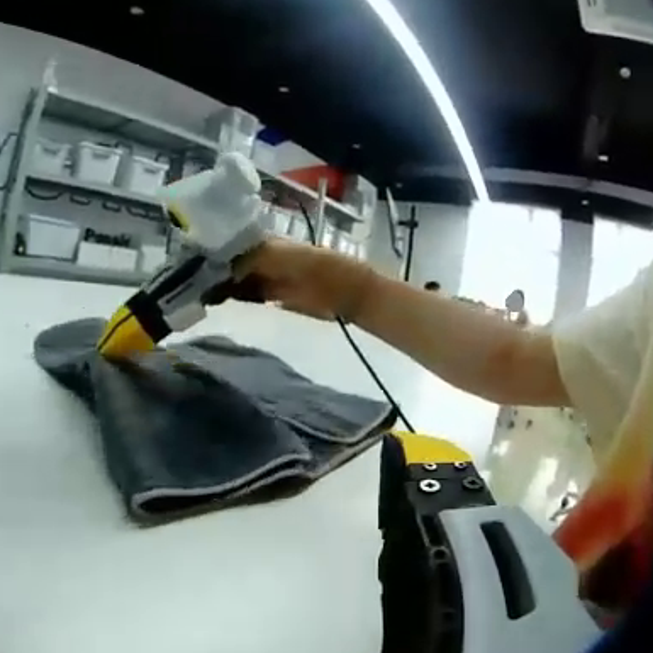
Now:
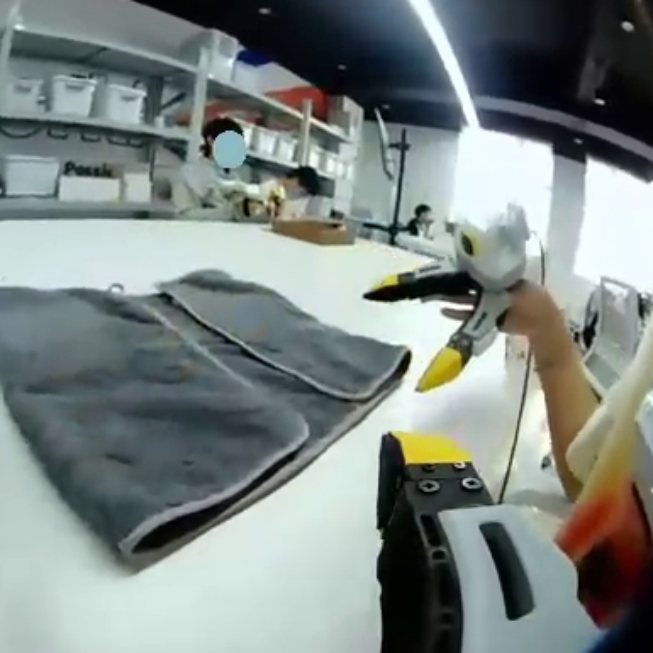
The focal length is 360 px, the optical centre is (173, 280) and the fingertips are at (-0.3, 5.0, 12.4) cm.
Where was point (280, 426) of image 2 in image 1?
[285, 438]
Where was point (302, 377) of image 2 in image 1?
[294, 423]
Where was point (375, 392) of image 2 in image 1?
[363, 438]
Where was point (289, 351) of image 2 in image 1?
[283, 403]
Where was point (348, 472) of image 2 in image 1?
[335, 497]
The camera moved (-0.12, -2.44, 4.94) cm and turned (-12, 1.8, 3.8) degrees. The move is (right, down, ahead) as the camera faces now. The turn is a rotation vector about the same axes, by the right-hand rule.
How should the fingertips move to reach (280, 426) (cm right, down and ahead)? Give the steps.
In image 1: (285, 438)
Lens distortion: too large to triangulate
Depth by eye ≈ 23.0 cm
Right of the camera ≈ 7.6 cm
Down from the camera ≈ 10.2 cm
Offset = (right, down, depth) - fingertips = (7.6, 10.2, 23.0) - (-0.3, 5.0, 12.4) = (7.9, 5.2, 10.6) cm
Between the fingers? no
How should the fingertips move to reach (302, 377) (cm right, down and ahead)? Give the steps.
In image 1: (294, 423)
Lens distortion: too large to triangulate
Depth by eye ≈ 30.5 cm
Right of the camera ≈ 11.8 cm
Down from the camera ≈ 8.8 cm
Offset = (right, down, depth) - fingertips = (11.8, 8.8, 30.5) - (-0.3, 5.0, 12.4) = (12.1, 3.8, 18.1) cm
Between the fingers? no
